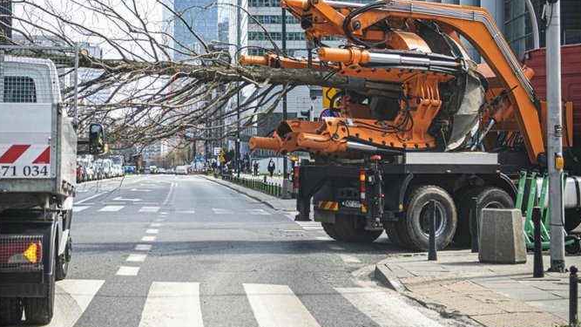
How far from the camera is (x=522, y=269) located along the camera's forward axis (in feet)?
38.7

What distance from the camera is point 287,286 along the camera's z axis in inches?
425

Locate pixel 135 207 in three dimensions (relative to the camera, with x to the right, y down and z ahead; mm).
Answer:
(-5521, 1553, 30553)

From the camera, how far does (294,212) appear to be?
28374 mm

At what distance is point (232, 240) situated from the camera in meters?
17.3

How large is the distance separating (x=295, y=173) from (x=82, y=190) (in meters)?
36.5

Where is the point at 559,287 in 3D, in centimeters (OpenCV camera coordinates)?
(306, 141, 1002)

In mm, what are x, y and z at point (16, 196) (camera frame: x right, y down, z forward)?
(-2211, 269, 6893)

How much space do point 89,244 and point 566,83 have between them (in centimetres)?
961

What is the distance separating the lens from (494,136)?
16958 mm

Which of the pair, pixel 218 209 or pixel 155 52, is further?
pixel 218 209

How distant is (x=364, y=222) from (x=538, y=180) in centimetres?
321

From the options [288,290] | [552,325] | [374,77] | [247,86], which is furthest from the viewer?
[247,86]

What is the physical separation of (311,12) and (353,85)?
1.55 m

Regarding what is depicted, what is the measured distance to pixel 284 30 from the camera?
37.7m

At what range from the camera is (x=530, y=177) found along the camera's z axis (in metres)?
15.7

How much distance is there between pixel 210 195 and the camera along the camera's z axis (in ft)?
141

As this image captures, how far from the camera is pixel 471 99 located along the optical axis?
1548 cm

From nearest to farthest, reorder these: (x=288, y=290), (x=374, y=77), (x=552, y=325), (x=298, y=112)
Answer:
1. (x=552, y=325)
2. (x=288, y=290)
3. (x=374, y=77)
4. (x=298, y=112)

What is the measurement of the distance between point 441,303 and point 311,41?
679cm

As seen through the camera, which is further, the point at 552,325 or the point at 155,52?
the point at 155,52

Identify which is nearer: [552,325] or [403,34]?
[552,325]

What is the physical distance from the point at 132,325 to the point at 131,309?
0.91 meters
